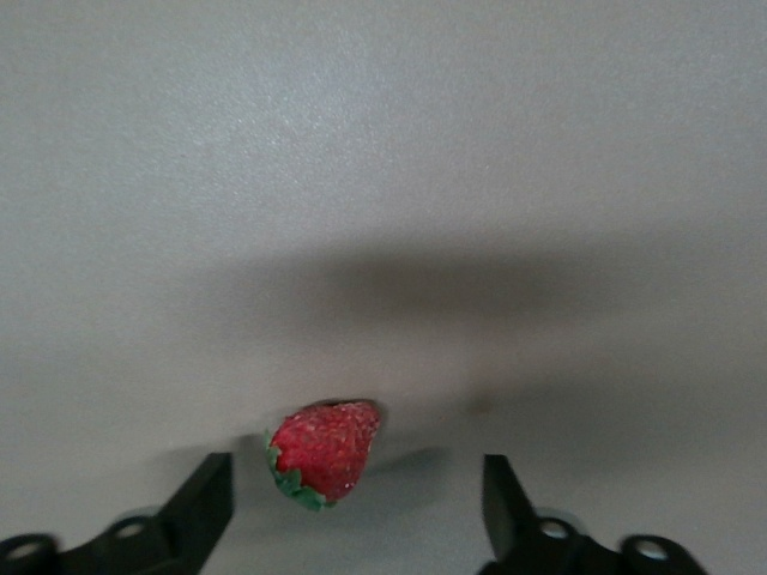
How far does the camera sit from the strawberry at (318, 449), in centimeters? 13.3 cm
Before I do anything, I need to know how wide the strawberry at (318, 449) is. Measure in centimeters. 2.8 cm
